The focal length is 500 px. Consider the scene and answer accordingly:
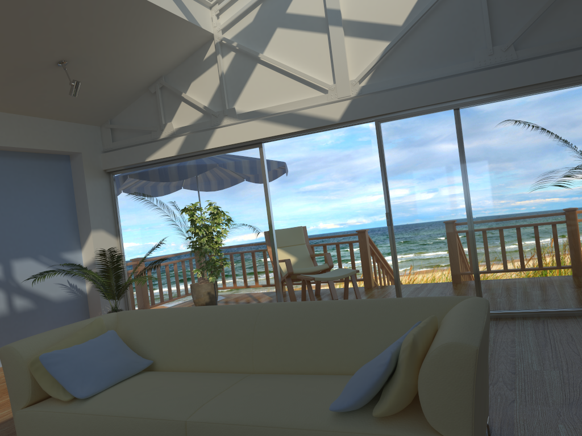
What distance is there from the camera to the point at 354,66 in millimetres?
5003

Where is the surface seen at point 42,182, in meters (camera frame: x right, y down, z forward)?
(-2.81, -0.40, 5.71)

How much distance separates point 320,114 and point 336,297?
8.31 ft

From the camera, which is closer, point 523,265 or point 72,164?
point 523,265

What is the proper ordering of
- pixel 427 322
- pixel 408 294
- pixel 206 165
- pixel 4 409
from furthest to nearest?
pixel 206 165, pixel 408 294, pixel 4 409, pixel 427 322

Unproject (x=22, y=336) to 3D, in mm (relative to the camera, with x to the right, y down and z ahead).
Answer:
(-2809, 1245, 5272)

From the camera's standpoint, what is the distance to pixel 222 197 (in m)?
5.74

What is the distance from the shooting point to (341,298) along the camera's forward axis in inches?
257

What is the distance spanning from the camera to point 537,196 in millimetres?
4371

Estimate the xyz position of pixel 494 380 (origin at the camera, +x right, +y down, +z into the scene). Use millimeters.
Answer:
(1235, 986, 3063)

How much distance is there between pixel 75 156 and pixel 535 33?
5.07 meters

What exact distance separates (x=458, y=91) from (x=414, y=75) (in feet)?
1.46

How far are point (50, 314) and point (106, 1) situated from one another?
3.38m

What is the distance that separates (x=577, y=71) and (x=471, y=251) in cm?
173

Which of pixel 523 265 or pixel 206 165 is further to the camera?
pixel 206 165

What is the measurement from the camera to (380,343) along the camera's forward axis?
96.4 inches

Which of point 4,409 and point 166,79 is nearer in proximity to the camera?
point 4,409

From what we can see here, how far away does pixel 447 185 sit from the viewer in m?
4.67

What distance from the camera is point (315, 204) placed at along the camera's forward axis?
11.8m

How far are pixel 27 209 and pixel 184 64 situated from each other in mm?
2375

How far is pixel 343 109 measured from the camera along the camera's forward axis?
196 inches

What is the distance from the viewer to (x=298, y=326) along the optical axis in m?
2.67

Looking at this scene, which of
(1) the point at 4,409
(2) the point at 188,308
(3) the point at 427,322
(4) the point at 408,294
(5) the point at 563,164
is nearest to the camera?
(3) the point at 427,322
